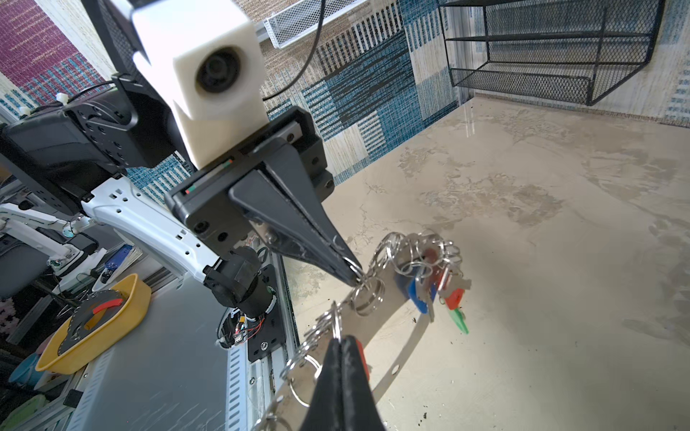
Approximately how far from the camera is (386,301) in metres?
0.14

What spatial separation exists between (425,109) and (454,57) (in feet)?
0.48

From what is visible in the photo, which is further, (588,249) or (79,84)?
(79,84)

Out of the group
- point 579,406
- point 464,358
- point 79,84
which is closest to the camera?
point 579,406

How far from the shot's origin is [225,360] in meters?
0.45

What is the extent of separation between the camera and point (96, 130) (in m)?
0.21

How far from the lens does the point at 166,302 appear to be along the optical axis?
2.161 feet

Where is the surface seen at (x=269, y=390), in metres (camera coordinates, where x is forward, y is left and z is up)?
(0.377, 0.112, -0.260)

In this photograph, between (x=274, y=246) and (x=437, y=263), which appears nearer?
(x=437, y=263)

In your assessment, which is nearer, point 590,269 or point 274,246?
point 274,246

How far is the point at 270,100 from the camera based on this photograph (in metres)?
0.62

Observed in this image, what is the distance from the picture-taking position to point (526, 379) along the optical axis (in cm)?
26.6

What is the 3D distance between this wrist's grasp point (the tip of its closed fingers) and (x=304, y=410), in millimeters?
42

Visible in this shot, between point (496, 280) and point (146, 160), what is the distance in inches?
17.12

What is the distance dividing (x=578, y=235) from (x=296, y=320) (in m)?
0.46

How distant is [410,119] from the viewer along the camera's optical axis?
775 millimetres

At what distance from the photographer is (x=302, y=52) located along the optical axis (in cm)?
59.6

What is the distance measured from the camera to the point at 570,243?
0.34 meters

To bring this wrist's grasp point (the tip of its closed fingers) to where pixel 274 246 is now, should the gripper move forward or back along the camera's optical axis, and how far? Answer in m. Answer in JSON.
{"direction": "forward", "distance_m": 0.067}

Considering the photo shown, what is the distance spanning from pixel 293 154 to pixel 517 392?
328mm

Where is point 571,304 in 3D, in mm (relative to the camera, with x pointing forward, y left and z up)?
(294, -279, -104)

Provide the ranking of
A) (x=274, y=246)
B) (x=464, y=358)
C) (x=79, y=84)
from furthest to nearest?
1. (x=79, y=84)
2. (x=464, y=358)
3. (x=274, y=246)

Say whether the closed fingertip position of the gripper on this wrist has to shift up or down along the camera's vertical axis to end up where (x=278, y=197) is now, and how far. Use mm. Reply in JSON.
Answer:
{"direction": "up", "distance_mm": 58}

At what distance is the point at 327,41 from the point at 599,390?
0.73 metres

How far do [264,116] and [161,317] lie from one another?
691 mm

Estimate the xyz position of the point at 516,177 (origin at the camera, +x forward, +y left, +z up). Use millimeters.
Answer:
(460, -333, 62)

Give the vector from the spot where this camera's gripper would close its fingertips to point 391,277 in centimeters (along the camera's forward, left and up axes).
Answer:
(4.4, -3.0, 1.6)
